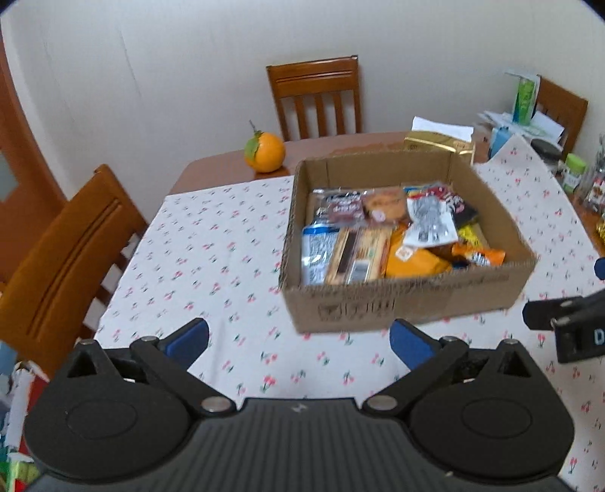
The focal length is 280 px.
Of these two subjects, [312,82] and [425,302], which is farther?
[312,82]

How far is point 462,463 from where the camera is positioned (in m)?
0.036

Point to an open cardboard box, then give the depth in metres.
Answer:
(408, 302), 0.238 metres

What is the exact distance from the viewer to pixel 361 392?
0.759 ft

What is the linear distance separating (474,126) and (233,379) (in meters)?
1.463

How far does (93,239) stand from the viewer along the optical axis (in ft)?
1.383

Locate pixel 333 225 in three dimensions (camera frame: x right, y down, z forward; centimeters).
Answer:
(4.2, -3.5, 34.3)

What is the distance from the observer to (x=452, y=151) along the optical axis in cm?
37.7

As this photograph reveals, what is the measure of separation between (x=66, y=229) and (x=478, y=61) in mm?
1618

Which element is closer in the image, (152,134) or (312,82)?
(312,82)

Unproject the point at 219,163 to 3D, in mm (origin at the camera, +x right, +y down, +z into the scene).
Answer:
(-188, -214, 622)

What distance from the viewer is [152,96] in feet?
3.538

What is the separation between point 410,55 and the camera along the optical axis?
0.945 m

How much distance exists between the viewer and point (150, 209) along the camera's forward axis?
61.66 inches

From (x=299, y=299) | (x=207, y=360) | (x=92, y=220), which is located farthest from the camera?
(x=92, y=220)

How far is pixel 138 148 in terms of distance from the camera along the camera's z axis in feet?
4.175

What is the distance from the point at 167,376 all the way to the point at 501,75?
5.336 ft

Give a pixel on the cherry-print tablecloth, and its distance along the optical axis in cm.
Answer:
(211,257), 39.2 cm

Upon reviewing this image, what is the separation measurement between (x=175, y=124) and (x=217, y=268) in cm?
117.1
